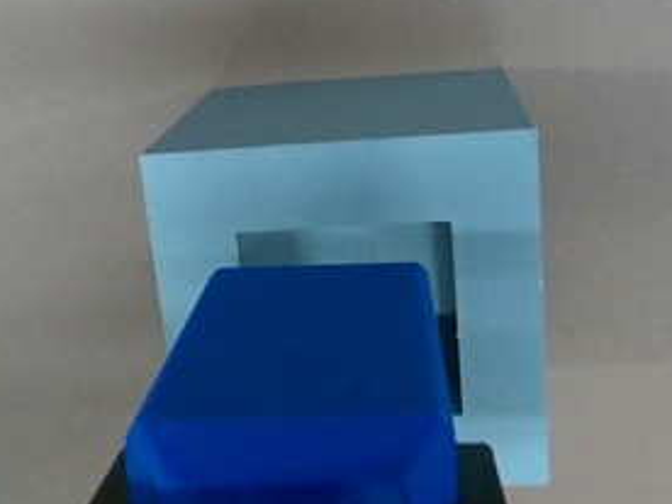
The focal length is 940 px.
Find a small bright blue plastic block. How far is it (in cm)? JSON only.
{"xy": [293, 449], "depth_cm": 12.8}
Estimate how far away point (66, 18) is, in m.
0.287
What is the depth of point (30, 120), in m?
0.295
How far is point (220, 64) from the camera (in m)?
0.289
